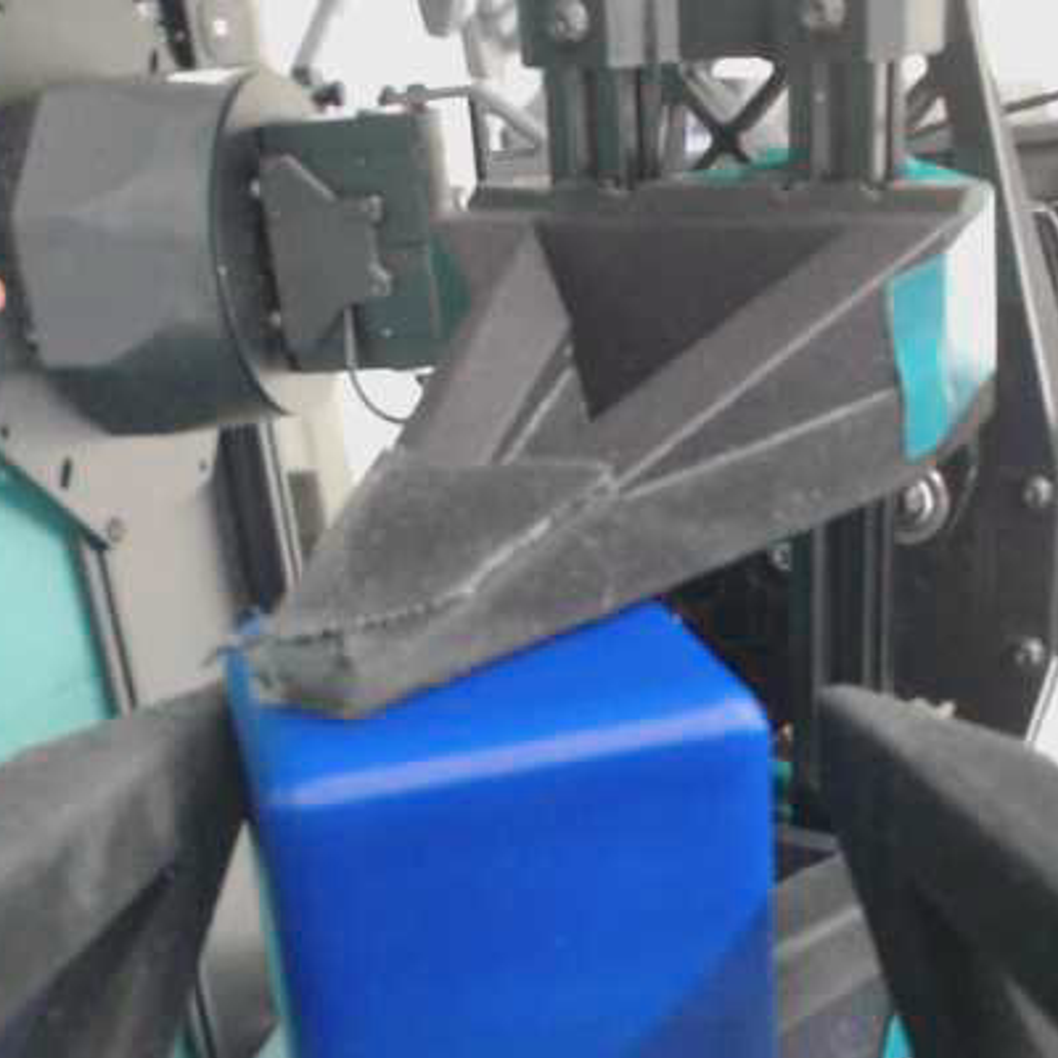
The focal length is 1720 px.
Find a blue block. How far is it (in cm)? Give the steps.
Location: (519, 860)
Edge pixels: (280, 932), (770, 848)
Span in pixels = √((770 − 280)² + (932 − 848)²) = 497 px
Actual span ≈ 3.8 cm
Distance from the camera = focal length × actual span / span in pixels = 1720 × 3.8 / 497 = 13.2 cm
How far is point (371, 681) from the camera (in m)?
0.13
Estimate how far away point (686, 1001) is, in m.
0.14
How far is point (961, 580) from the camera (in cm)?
22.2
